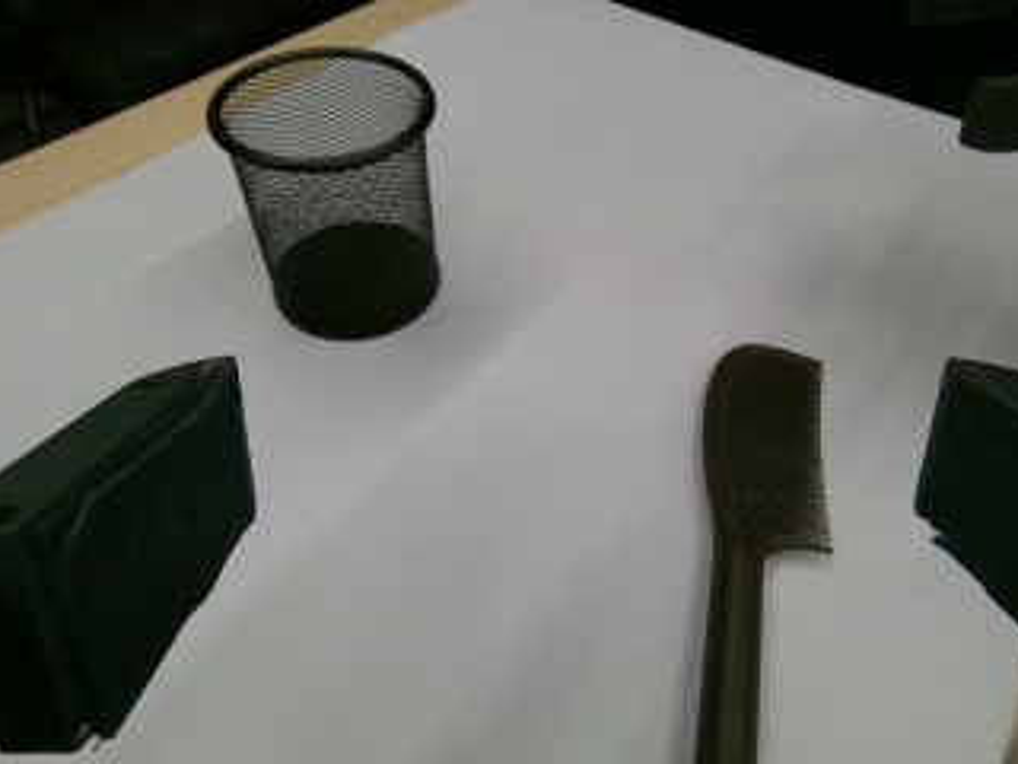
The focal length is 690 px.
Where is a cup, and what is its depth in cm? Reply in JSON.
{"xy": [329, 192], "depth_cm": 26.3}
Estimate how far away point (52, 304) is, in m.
0.334
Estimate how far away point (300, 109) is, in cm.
30.7
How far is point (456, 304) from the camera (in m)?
0.346
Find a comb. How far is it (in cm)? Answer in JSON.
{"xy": [765, 479], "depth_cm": 28.1}
